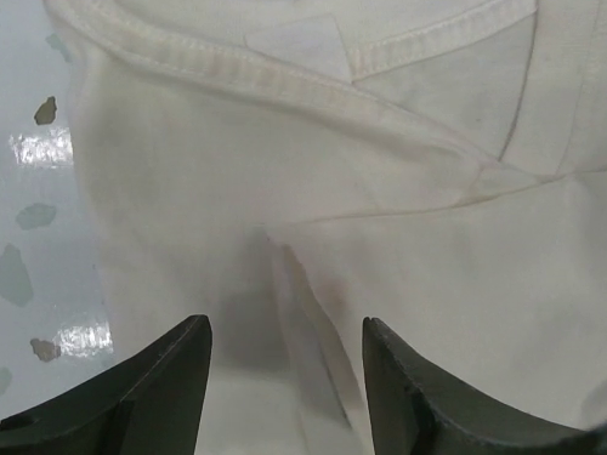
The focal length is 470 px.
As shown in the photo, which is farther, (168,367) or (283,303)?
(283,303)

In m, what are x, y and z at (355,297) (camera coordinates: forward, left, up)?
(0.176, -0.019, -0.026)

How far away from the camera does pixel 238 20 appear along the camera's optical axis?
159mm

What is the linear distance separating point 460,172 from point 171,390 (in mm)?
123

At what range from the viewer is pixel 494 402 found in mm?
82

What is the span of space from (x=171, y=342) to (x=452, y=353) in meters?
0.11

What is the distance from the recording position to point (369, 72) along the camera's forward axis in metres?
0.16

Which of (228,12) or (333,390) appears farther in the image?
(333,390)

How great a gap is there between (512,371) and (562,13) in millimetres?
134

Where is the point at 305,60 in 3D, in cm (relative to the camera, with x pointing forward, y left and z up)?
(16.2, -0.1, 5.6)

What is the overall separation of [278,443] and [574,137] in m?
0.16

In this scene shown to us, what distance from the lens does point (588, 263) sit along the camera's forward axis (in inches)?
7.07

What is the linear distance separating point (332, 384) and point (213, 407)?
4.7 cm

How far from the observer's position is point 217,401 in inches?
7.04

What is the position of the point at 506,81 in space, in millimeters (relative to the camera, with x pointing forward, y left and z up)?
(167, -72, 51)

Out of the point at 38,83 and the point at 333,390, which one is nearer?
the point at 38,83

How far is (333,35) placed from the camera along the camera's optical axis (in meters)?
0.16

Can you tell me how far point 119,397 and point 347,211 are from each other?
0.349 feet

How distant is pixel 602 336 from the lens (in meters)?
0.18

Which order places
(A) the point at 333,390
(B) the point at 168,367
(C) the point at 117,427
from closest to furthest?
(C) the point at 117,427
(B) the point at 168,367
(A) the point at 333,390

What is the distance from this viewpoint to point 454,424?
68mm

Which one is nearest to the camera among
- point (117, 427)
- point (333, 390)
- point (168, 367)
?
point (117, 427)

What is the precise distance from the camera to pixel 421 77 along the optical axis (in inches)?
6.49
